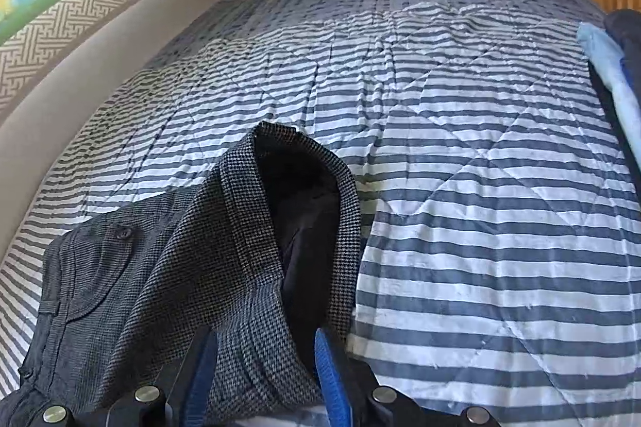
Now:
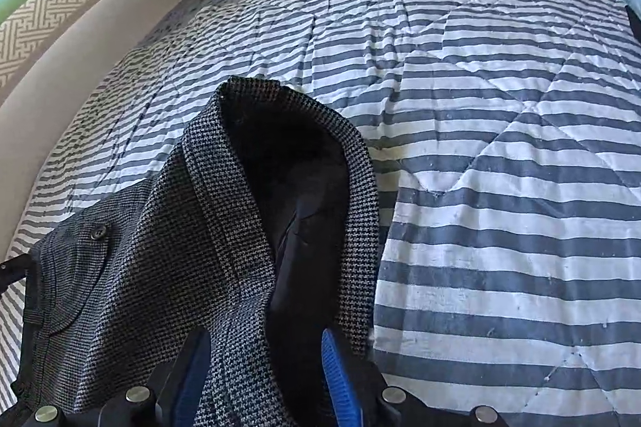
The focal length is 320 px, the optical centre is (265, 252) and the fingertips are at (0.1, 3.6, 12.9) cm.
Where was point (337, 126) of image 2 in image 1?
[334, 164]
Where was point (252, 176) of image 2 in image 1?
[269, 197]
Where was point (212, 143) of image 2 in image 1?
[244, 170]
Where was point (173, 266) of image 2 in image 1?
[204, 259]
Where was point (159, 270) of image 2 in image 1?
[193, 262]
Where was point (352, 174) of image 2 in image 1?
[343, 200]
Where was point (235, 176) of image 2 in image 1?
[259, 195]
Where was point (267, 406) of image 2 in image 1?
[284, 351]
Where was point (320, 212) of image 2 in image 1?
[318, 225]
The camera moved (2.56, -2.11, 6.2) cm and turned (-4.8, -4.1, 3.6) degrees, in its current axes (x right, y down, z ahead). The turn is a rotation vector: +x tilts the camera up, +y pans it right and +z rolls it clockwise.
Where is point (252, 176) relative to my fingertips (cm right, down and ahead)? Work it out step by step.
Same point in image 1: (269, 197)
Lens distortion: small
With the camera's turn undone = (269, 197) rotated by (4.8, 4.1, -3.6) degrees = (288, 168)
Parallax in x = 288 - 252 = 36 px
Pixels from centre = 288 - 265 = 23 px
Depth = (focal length · move right - pixels from centre · move ahead) / parallax = (320 · 2.56 - 23 · 6.2) / 36 = (819.2 - 142.6) / 36 = 676.6 / 36 = 18.8 cm
Right of the camera = (x - centre x) · depth / focal length = (252 - 265) · 18.8 / 320 = -0.8 cm
Down from the camera = (y - centre y) · depth / focal length = (176 - 252) · 18.8 / 320 = -4.5 cm
Offset = (right, down, depth) - fingertips = (-0.8, -4.5, 18.8) - (0.1, 3.6, 12.9) = (-0.9, -8.1, 5.9) cm
Between the fingers? no
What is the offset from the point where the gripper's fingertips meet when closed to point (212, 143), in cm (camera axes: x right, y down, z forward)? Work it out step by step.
Same point in image 1: (244, 170)
Lens distortion: small
With the camera's turn undone = (244, 170) rotated by (4.8, 4.1, -3.6) degrees = (261, 142)
Parallax in x = 261 - 212 = 49 px
Pixels from centre = 261 - 265 = -4 px
Depth = (focal length · move right - pixels from centre · move ahead) / parallax = (320 · 2.56 - (-4) · 6.2) / 49 = (819.2 - (-24.8)) / 49 = 844 / 49 = 17.2 cm
Right of the camera ≈ -3.0 cm
Down from the camera ≈ -6.1 cm
Offset = (right, down, depth) - fingertips = (-3.0, -6.1, 17.2) - (0.1, 3.6, 12.9) = (-3.1, -9.7, 4.3) cm
Between the fingers? no
